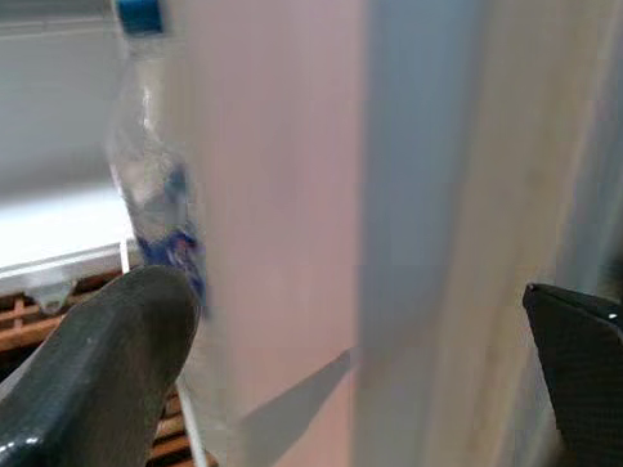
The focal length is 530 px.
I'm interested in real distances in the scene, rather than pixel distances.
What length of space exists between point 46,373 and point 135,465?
0.022m

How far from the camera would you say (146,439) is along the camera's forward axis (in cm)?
7.9

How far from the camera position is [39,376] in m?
0.061

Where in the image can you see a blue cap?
(139, 14)

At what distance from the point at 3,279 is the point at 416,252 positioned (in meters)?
0.382

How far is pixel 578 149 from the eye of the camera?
0.100 metres

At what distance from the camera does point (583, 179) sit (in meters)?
0.101

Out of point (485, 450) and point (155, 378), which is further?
point (485, 450)

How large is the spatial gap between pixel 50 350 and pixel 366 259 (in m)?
0.068

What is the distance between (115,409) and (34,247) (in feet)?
1.360

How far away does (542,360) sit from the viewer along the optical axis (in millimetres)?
93

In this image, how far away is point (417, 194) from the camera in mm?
113

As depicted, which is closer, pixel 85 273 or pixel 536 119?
pixel 536 119

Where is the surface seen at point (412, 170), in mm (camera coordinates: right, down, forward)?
(21, -13, 109)

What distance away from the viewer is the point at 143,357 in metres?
0.076

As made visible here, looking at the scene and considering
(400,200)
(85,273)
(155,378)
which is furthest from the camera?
(85,273)

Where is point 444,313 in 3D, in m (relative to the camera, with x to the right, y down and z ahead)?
(0.033, 0.020, 0.131)

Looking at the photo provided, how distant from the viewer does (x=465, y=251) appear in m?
0.123
